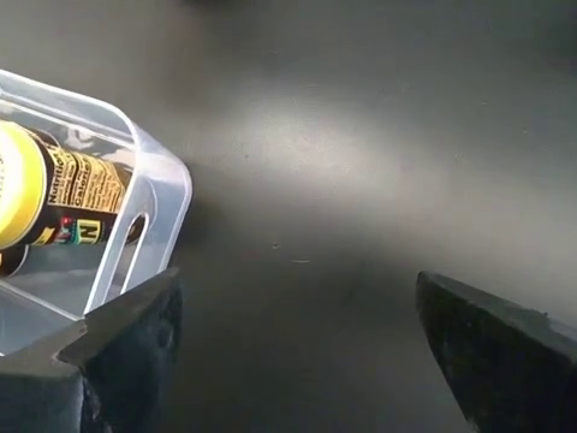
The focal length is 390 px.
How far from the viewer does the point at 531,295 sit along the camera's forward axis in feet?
0.701

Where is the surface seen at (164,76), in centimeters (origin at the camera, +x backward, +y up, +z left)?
(-25.1, 9.2, 8.2)

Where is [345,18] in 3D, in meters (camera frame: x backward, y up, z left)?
(-0.236, 0.119, -0.034)

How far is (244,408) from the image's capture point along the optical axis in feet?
0.762

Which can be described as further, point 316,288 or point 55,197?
point 316,288

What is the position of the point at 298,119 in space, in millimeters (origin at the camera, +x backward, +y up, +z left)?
(-237, 59, -6)

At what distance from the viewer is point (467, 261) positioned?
0.719 ft

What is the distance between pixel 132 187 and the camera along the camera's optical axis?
0.520 feet

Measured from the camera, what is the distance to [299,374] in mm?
229

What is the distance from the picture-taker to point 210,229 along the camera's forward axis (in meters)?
0.241

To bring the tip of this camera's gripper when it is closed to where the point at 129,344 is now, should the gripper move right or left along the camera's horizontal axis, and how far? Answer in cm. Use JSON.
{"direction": "left", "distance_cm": 3.6}

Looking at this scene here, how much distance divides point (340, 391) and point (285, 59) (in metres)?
0.201

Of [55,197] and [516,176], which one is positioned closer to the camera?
[55,197]

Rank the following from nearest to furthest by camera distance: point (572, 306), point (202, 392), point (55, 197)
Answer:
point (55, 197) → point (572, 306) → point (202, 392)

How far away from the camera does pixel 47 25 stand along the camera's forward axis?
0.870 ft

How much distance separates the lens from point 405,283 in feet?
0.732

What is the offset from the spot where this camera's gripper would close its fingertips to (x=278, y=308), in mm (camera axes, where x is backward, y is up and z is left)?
(-123, -36, 11)

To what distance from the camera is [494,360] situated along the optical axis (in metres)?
0.080

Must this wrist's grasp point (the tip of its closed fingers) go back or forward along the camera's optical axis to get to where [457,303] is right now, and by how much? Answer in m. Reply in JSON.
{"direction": "back", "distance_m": 0.018}

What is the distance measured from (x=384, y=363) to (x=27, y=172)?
199 mm

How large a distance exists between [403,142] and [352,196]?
0.138 ft

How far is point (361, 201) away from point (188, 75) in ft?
0.448

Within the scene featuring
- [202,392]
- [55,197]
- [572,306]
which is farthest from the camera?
[202,392]

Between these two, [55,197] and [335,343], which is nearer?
[55,197]

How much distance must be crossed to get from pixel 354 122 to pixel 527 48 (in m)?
0.100

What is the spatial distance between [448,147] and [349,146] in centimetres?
5.5

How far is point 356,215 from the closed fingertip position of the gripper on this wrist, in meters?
0.126
